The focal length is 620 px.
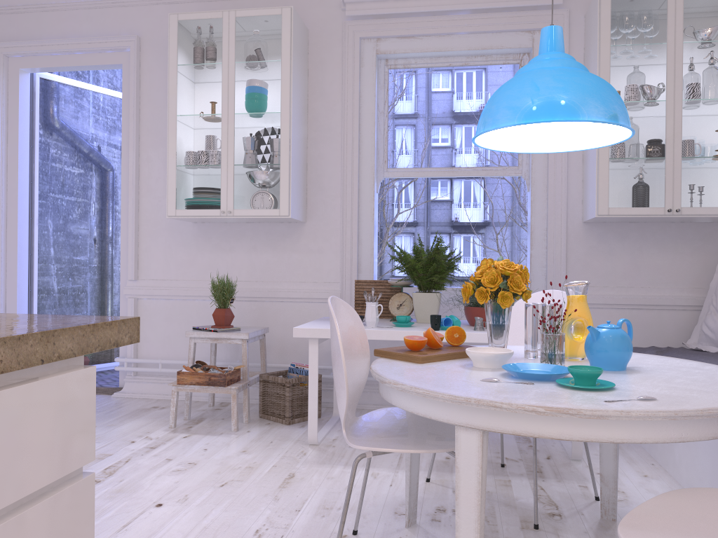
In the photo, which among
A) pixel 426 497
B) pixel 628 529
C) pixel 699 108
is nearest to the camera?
pixel 628 529

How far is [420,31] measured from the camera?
4099 mm

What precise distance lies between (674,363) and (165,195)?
347cm

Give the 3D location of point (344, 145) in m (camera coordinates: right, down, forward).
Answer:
(-0.10, -0.83, 4.17)

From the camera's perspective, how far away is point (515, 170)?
413cm

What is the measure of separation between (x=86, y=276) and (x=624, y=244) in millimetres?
4158

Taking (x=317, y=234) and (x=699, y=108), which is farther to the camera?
(x=317, y=234)

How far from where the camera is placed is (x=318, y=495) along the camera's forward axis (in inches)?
99.8

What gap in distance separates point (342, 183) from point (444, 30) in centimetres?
120

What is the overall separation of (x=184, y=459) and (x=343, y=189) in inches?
79.3

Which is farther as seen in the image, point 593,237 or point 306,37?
point 306,37

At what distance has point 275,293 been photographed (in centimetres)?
424

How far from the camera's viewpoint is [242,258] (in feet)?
14.1

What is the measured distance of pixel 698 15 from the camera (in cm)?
346

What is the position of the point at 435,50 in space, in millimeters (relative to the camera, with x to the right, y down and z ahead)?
(509, -1452, 4120)

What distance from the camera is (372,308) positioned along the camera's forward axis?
3.27 meters

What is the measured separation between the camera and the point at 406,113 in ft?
14.0

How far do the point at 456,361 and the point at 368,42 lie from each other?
2.85 metres

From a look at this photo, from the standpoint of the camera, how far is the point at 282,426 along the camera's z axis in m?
3.63

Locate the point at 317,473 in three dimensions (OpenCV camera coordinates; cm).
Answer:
(-19, 92, 281)

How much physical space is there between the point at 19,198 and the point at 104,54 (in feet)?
4.09

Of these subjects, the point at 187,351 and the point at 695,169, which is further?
the point at 187,351

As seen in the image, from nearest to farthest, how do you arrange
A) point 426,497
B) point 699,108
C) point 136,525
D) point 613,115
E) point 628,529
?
point 628,529
point 613,115
point 136,525
point 426,497
point 699,108
